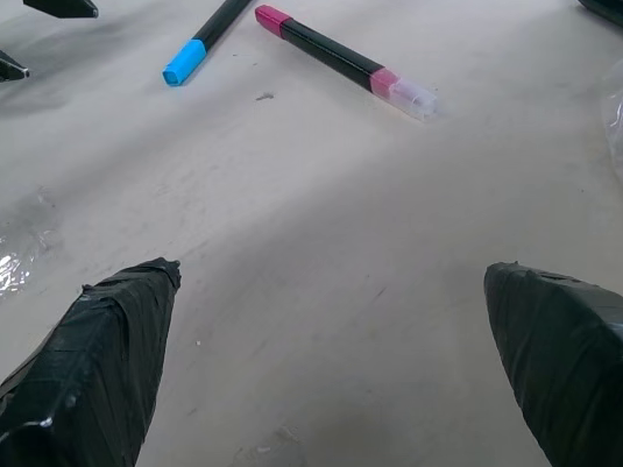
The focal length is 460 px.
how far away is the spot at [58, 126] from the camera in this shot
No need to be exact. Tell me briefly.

Approximately 23 cm.

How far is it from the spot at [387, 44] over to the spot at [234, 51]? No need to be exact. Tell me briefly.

8 cm or so.

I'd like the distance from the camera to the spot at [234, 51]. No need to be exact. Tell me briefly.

Roughly 25 cm from the viewpoint.

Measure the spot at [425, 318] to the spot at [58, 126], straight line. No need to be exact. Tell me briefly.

About 20 cm, straight-line.

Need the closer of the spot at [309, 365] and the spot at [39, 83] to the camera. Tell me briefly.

Going with the spot at [309, 365].

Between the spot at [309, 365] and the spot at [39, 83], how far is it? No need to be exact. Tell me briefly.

25 cm

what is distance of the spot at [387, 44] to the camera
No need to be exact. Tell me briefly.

Maybe 23 cm.

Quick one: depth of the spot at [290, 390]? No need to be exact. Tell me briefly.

About 12 cm from the camera.

